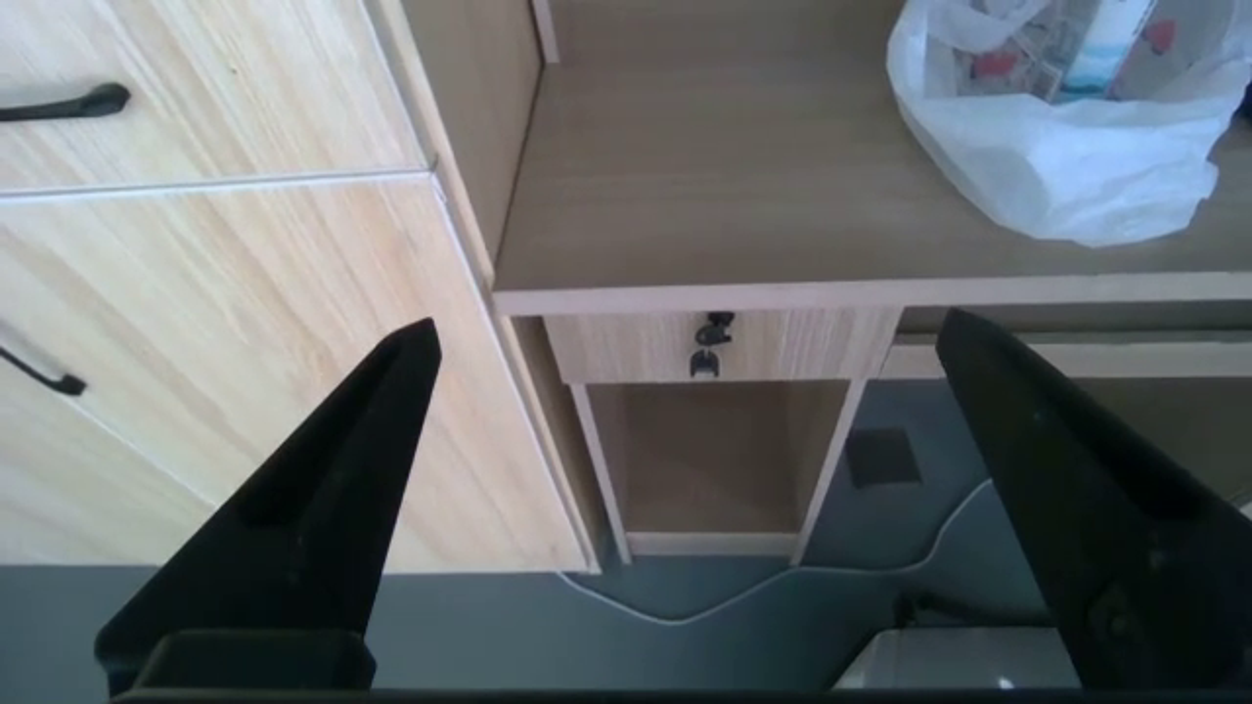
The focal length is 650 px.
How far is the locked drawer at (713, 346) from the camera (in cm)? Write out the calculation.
Physical size ≈ 28.3 cm
Opposite edges: (555, 349), (889, 343)
Size in pixels = √((889 − 555)² + (349 − 343)²) = 334 px
Depth = focal length × physical size ÷ size in pixels = 650 × 28.3 ÷ 334 = 55.1 cm
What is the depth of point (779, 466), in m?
1.002
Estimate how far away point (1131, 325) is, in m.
0.535
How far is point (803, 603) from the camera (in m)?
1.005
